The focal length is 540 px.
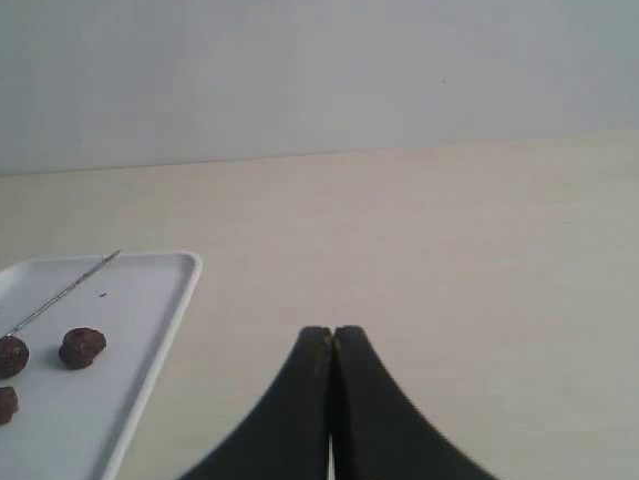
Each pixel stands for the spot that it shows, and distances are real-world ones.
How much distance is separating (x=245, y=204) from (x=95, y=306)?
7.68 inches

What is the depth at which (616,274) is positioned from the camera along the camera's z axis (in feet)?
1.46

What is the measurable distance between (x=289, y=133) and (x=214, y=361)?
0.36m

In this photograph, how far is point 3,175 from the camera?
0.74m

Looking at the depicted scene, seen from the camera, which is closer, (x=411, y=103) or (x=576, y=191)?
(x=576, y=191)

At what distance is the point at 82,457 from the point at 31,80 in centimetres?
50.0

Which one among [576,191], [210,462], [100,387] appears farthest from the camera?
[576,191]

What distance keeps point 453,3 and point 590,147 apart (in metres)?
0.24

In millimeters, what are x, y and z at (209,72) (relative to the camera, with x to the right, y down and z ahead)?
(-130, -199, 646)

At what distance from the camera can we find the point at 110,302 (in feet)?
1.54

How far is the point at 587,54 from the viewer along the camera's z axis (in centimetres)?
61.6

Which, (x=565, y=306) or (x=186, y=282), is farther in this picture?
(x=186, y=282)

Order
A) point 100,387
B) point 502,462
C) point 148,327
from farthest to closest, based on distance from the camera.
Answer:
point 148,327 > point 100,387 > point 502,462

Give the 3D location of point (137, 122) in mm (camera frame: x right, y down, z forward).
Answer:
(-228, -148, 688)

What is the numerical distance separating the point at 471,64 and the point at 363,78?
0.411 feet

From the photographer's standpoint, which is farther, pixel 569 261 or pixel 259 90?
pixel 259 90

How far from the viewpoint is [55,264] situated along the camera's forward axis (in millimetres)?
522

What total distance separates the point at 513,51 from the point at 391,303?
14.18 inches

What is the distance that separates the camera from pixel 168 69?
2.122 feet

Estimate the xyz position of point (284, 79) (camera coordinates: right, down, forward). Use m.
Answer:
(-0.042, -0.192, 0.645)

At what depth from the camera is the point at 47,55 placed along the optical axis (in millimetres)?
647

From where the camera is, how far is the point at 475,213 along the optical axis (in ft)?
1.79

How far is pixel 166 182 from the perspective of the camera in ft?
2.19
